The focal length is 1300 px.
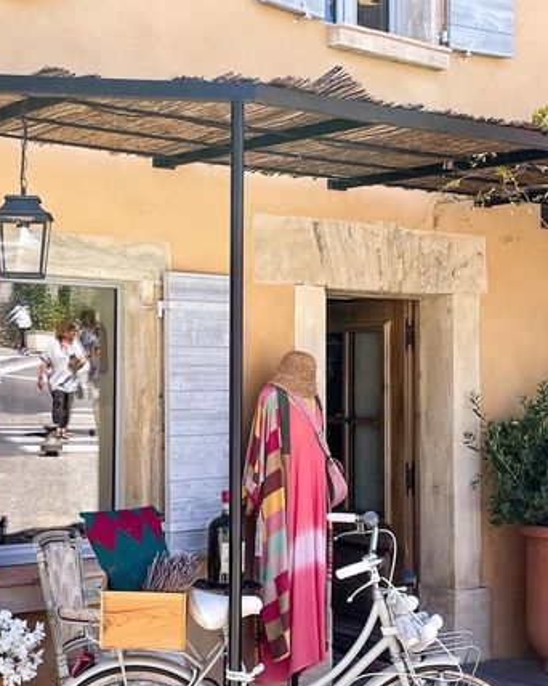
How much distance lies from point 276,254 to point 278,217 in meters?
0.18

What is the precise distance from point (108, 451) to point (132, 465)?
0.15 meters

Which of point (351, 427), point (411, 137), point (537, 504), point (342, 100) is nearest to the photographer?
point (342, 100)

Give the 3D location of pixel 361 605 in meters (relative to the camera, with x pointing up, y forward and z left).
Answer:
(-1.57, 7.79, -0.52)

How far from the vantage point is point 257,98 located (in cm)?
404

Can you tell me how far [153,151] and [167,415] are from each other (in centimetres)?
116

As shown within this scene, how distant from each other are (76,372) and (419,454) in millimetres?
2206

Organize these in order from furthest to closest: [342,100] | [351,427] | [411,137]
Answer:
1. [351,427]
2. [411,137]
3. [342,100]

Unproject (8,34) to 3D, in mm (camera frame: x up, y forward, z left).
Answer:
(1242, 5258, 1069)

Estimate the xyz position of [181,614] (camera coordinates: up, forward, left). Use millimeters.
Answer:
(-923, 4389, 313)

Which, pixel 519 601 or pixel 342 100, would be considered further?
pixel 519 601

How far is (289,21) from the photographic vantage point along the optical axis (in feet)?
20.1

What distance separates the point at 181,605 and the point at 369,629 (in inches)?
25.6

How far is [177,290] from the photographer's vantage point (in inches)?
228

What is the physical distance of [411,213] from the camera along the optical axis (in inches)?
267

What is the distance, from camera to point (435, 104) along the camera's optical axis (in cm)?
670

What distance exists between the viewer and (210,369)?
19.4 feet

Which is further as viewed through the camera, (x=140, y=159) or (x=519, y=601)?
(x=519, y=601)

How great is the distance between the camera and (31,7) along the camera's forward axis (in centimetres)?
532

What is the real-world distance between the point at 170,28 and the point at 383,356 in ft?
8.03

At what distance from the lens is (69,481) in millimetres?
5787

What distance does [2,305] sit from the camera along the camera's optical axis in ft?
18.3

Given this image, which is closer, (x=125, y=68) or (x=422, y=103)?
(x=125, y=68)
